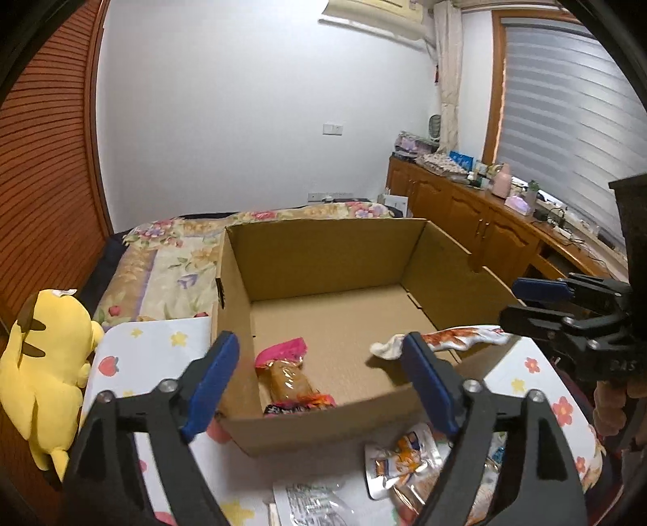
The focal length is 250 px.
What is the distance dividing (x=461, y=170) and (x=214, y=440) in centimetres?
197.1

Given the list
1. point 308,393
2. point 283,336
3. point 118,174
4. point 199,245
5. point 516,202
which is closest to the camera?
point 308,393

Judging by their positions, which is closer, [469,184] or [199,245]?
[199,245]

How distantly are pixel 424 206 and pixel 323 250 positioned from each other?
168.5 centimetres

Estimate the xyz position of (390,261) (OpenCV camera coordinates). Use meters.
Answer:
(0.111, -0.010, 0.385)

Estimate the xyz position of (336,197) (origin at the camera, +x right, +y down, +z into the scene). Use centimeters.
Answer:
(13.8, -63.6, 216.7)

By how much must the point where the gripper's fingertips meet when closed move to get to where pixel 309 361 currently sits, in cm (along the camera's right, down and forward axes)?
(-1.3, 7.5, 14.8)

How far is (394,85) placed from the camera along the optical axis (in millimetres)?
1657

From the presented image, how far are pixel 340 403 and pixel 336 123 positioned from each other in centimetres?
201.5

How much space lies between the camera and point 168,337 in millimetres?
278

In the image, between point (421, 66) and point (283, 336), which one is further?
point (421, 66)

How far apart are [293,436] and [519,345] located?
1.256ft

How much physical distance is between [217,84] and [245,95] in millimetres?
232

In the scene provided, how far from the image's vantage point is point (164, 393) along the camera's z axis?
2.38 inches

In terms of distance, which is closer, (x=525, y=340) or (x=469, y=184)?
(x=525, y=340)

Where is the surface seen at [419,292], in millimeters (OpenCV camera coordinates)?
(158, 39, 379)

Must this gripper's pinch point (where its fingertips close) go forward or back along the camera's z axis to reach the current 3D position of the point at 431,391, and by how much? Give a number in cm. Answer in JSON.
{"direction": "back", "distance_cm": 5.6}

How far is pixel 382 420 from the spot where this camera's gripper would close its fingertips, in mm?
120

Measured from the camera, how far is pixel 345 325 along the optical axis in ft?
1.089

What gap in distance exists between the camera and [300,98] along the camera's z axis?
1.558 meters

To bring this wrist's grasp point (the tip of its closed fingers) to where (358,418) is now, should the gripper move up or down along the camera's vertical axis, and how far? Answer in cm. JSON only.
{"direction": "down", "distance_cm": 7.1}

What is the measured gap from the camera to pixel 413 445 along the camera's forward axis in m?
0.184

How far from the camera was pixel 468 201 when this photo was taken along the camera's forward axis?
4.371 ft

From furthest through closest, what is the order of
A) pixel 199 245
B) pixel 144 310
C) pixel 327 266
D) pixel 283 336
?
pixel 199 245 > pixel 144 310 > pixel 327 266 > pixel 283 336

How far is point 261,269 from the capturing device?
327 mm

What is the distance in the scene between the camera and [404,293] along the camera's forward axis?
39.8 centimetres

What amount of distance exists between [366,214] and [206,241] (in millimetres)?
826
